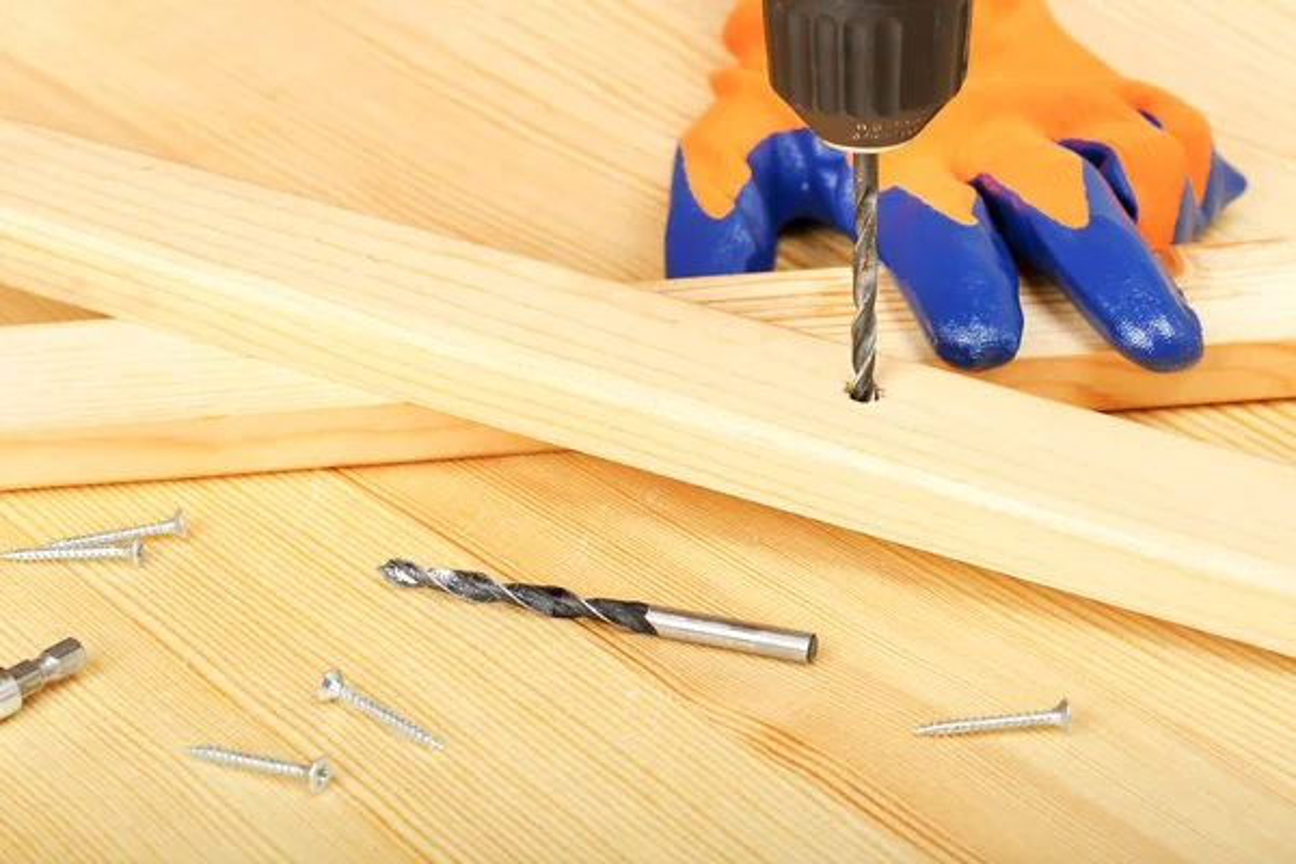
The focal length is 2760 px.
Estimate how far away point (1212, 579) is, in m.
0.687
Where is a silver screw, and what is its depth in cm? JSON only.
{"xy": [1003, 722], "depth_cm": 69.4}
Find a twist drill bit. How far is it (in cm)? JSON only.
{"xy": [608, 610], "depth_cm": 72.8}
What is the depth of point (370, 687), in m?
0.712
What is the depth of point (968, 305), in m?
0.759
